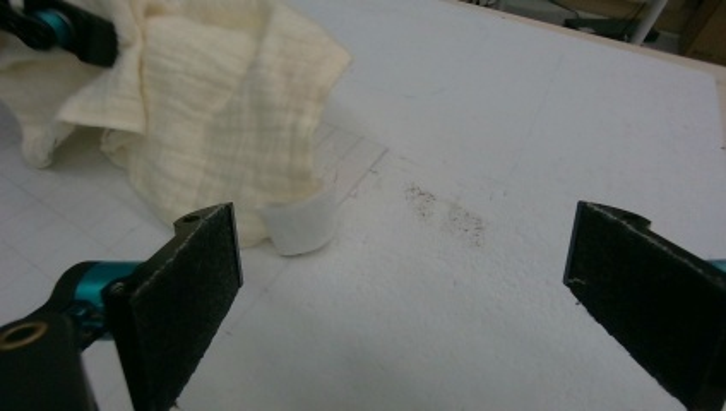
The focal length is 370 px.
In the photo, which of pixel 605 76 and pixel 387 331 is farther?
pixel 605 76

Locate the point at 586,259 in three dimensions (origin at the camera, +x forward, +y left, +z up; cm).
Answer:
(8.9, -5.4, -1.3)

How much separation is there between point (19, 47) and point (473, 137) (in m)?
0.265

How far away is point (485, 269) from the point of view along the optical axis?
182mm

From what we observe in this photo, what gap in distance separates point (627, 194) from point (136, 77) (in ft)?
0.935

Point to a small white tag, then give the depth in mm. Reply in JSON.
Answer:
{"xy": [300, 226], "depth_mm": 175}

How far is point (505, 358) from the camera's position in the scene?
0.154 meters

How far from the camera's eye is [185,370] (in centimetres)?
7.1

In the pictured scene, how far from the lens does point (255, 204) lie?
0.178 meters

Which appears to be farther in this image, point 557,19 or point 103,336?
point 557,19

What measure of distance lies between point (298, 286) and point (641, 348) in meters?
0.130

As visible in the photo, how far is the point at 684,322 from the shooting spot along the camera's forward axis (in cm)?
6.5

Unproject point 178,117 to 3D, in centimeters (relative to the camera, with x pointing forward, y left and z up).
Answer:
(19.1, 9.5, 4.5)

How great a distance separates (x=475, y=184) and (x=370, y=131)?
7.8cm

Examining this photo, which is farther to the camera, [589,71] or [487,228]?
[589,71]

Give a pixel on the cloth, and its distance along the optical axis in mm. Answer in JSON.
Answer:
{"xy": [213, 103], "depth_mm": 188}

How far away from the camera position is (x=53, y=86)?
207mm

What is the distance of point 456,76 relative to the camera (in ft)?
1.007

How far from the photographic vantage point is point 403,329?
6.30 inches
